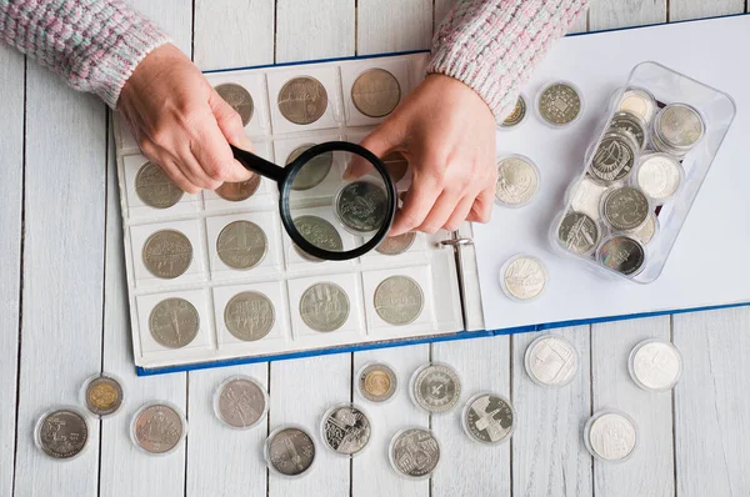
Input: Where along the depth axis is the coin album page near (280, 260), counting from the camera in cm?
Output: 65.6
Input: How far away from the viewer does the silver coin near (655, 365) sit in cm?
Output: 67.1
Input: Along the viewing direction, how far away is the coin with engraved portrait near (158, 428) in cm?
Output: 66.0
Input: What's the depth of the clear plastic coin holder near (641, 171) in this frame in cm?
Output: 65.5
Input: How far apart are the point at (648, 196) and the coin with engraved portrait near (158, 428) in real space, point to point in cm?
Output: 33.3
Input: The magnifying glass near (330, 199) — depth in cm?
Output: 61.9
Input: Q: distance between the point at (39, 0) and the coin album page near (280, 260) in cm?
Output: 20.5
